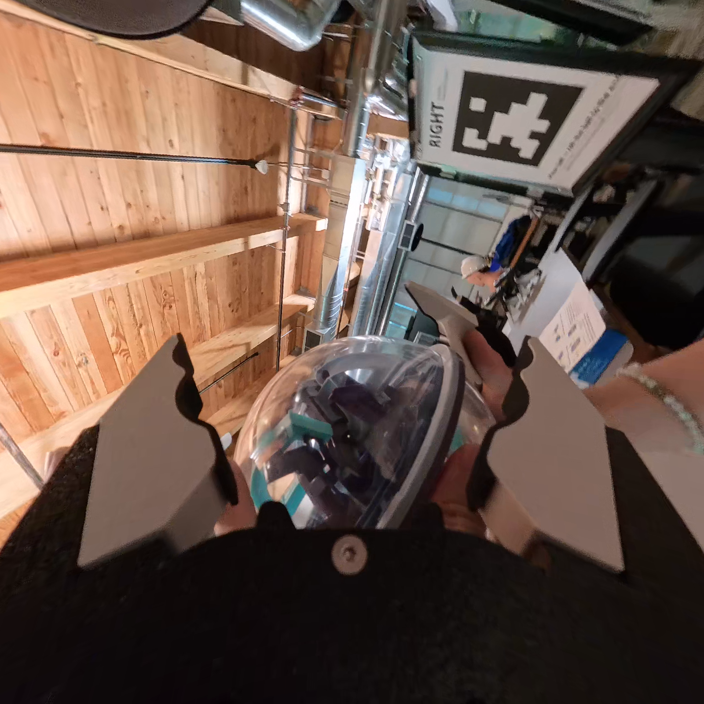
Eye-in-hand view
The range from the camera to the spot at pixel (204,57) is 74.8 in.
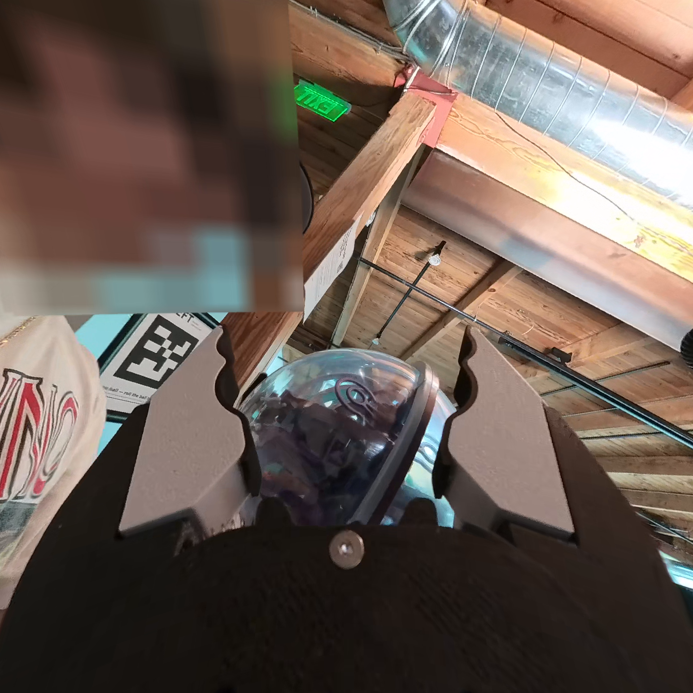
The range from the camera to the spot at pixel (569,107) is 46.4 in.
